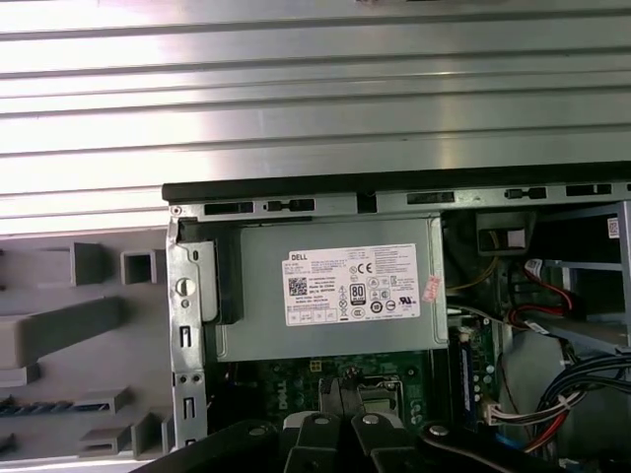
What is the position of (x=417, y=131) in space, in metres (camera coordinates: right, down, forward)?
(0.103, -0.110, 0.389)

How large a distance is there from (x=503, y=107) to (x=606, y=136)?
10.9 centimetres

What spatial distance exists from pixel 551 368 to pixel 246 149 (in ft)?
1.208

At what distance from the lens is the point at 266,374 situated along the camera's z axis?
0.362 meters

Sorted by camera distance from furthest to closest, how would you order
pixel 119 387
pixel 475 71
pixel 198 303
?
pixel 475 71, pixel 119 387, pixel 198 303

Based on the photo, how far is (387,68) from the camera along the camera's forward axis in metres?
0.390

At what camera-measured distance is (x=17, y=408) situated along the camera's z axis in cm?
35.5

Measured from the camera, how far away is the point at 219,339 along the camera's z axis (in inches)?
8.73

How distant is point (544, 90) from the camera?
39.2cm

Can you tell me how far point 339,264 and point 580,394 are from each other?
24.3 cm

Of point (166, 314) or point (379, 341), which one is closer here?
point (379, 341)

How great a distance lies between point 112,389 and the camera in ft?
1.198

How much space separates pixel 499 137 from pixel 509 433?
11.01 inches

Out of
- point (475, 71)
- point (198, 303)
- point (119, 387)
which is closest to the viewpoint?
point (198, 303)

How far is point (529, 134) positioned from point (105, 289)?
44.3 cm

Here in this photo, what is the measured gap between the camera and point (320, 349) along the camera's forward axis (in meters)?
0.223

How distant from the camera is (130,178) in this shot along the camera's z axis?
37.8 cm

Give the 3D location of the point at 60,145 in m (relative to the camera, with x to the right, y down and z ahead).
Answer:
(-0.248, -0.094, 0.378)

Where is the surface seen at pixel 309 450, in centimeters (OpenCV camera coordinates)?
(-0.1, 5.0, 9.2)

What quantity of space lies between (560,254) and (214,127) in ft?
1.053

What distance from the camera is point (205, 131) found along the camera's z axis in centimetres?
38.2

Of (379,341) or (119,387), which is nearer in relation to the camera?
(379,341)

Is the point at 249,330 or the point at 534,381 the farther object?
the point at 534,381
